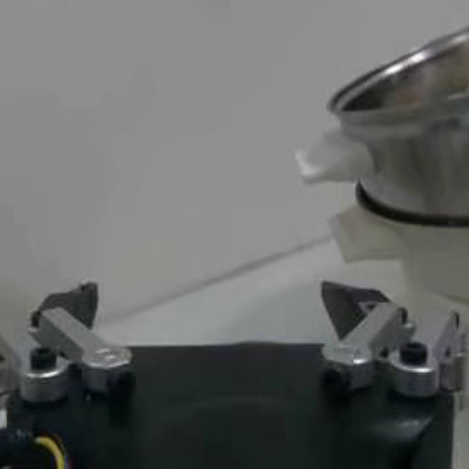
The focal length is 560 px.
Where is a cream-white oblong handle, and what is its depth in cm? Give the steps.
Location: (337, 158)
Endpoints: (303, 176), (362, 146)
Apparent size = sqrt((362 - 303)^2 + (176 - 146)^2) = 66 px
Real size: about 4.3 cm
Depth = focal length * real size / apparent size = 560 * 4.3 / 66 = 36.5 cm
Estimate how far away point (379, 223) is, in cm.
37.2
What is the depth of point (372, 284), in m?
0.601
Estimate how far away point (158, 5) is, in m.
0.723
